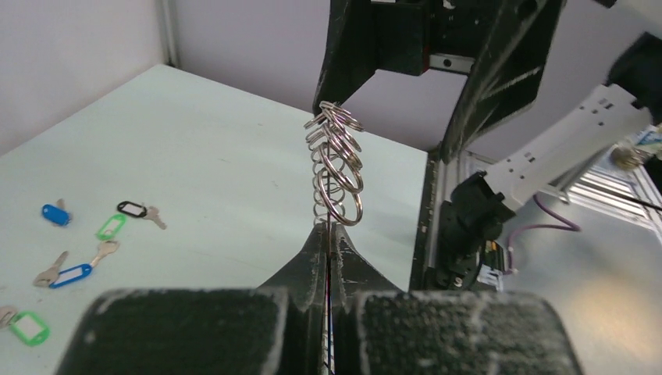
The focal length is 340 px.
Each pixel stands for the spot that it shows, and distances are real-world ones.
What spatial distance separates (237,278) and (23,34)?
0.52 metres

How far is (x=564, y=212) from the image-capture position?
2.419 feet

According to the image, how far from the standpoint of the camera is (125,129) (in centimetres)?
65.0

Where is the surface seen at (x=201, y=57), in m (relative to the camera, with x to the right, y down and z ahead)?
(-0.343, -0.338, 0.865)

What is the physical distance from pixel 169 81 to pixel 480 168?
30.04 inches

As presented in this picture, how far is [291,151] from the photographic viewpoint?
2.296ft

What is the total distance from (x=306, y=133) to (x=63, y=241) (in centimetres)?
47.2

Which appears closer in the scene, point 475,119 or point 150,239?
point 475,119

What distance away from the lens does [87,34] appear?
63.1 cm

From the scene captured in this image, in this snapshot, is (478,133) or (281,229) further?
(281,229)

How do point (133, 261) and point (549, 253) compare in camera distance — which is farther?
point (549, 253)

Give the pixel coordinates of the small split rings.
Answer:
[337, 167]

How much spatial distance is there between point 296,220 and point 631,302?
0.62 meters

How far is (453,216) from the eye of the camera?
0.62 meters

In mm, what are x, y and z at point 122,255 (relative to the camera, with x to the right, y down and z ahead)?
(-300, 96, 475)

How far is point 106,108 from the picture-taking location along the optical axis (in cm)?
67.9

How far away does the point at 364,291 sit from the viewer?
0.250ft

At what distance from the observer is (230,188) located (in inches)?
23.61
